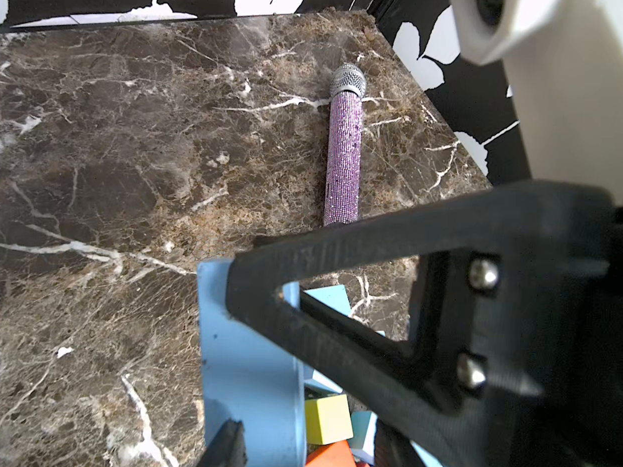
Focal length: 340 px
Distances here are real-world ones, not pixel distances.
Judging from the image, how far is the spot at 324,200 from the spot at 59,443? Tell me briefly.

Best guess: 12.0 inches.

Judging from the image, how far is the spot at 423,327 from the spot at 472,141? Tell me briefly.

Best guess: 26.6 inches.

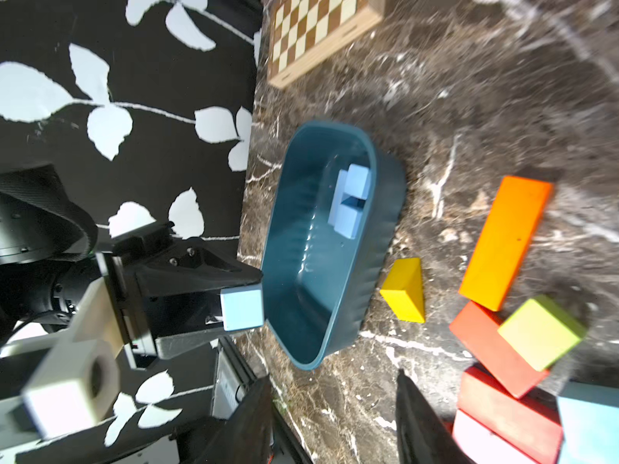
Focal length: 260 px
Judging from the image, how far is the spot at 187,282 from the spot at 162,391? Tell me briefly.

Best guess: 24.5 inches.

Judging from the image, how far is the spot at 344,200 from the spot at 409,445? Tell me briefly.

Best guess: 9.7 inches.

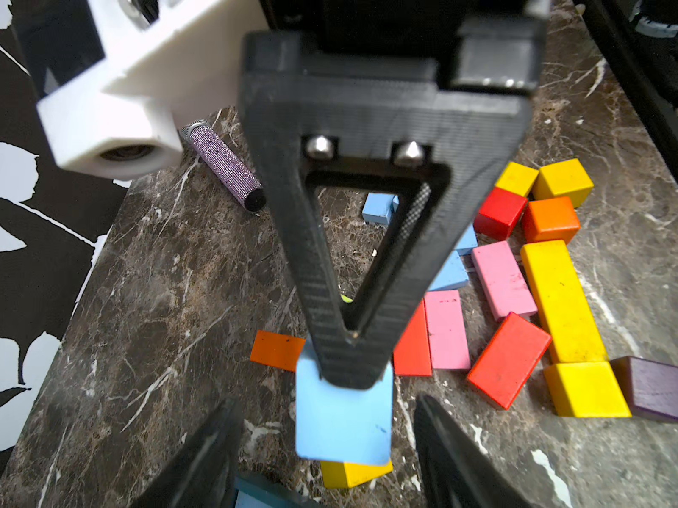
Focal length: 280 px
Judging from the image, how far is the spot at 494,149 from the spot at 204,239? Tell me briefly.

Best guess: 15.6 inches.

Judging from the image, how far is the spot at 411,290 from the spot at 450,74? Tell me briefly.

Best guess: 1.9 inches.

